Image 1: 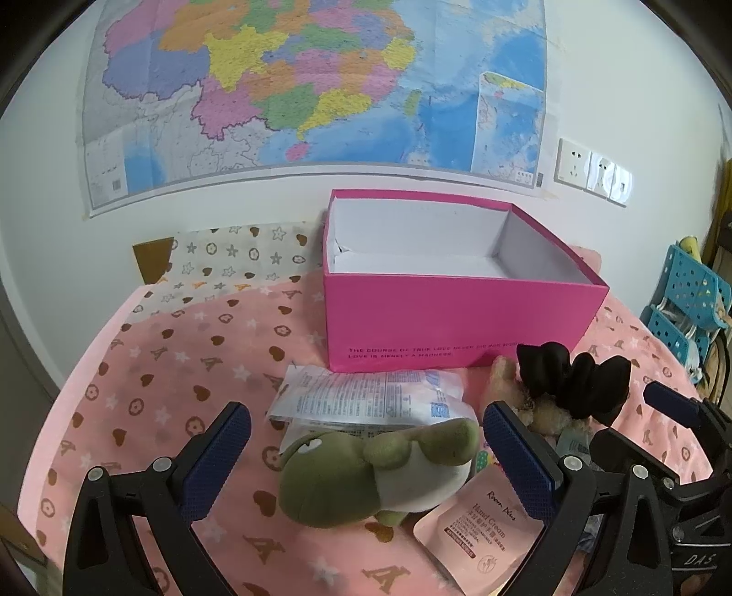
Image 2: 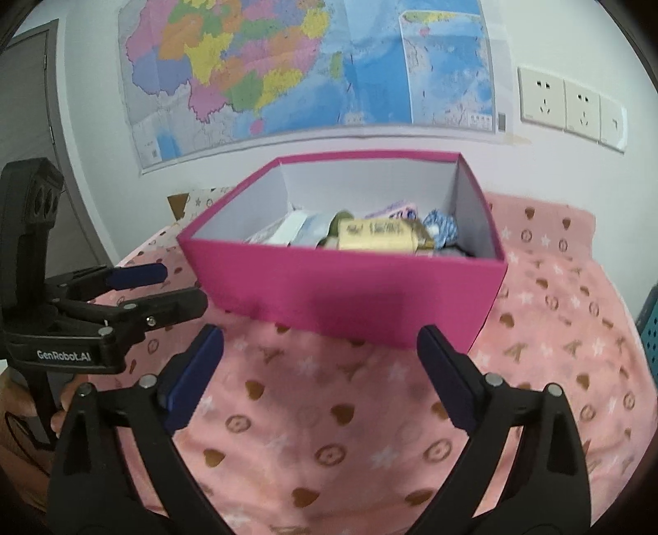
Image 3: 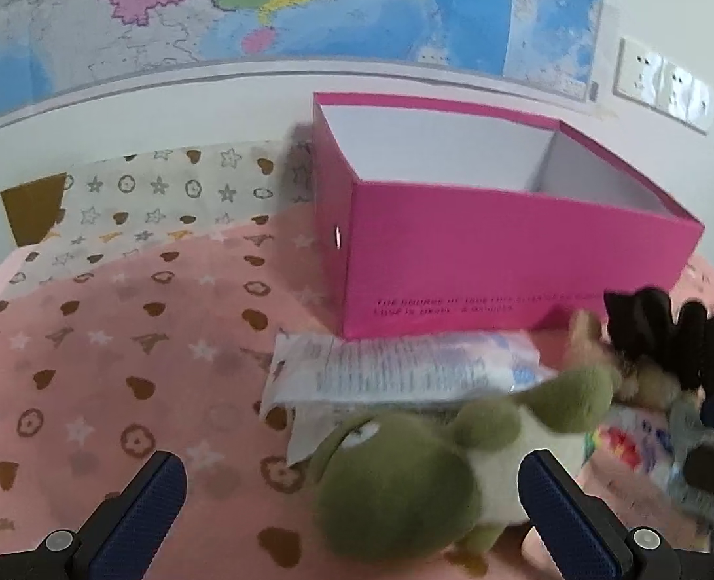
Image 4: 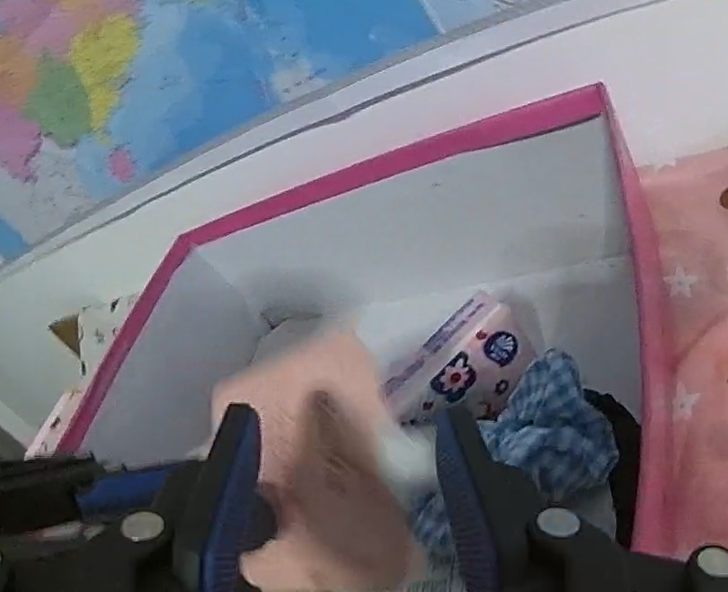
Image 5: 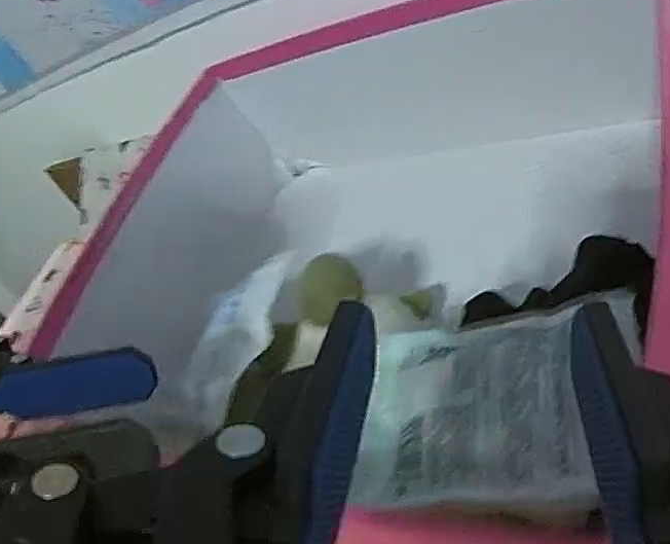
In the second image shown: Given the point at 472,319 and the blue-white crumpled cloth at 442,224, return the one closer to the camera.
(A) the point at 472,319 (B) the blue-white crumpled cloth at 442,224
(A)
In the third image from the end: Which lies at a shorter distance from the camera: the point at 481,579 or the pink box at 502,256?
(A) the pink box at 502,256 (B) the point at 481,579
(B)
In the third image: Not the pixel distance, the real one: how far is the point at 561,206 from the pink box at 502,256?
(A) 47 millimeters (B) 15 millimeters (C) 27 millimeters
(A)
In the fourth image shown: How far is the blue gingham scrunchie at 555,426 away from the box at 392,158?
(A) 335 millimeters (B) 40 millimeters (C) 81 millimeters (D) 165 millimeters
(D)
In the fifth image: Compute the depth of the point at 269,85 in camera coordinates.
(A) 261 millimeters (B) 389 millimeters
(B)
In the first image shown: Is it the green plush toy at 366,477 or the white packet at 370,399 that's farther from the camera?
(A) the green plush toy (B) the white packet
(B)
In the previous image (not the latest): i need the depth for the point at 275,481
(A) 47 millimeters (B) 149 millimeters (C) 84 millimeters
(B)
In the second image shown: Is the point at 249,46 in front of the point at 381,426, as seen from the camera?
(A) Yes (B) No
(B)
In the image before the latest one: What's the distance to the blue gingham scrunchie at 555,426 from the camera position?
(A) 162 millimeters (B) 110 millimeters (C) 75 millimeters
(A)
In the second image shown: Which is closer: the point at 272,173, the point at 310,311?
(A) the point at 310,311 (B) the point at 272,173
(A)
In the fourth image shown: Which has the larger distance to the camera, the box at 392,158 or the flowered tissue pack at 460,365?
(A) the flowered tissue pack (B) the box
(B)
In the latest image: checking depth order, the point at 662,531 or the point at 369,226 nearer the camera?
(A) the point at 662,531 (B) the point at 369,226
(A)
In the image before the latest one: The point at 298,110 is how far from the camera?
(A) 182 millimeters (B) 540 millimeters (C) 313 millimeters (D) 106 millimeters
(C)
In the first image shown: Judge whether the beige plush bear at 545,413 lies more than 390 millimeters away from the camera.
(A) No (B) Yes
(A)
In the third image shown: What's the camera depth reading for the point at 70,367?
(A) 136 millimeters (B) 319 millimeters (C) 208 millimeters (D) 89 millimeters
(C)
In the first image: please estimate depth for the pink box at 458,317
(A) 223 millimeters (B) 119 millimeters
(A)
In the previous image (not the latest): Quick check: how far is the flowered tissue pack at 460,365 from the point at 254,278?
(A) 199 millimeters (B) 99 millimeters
(A)
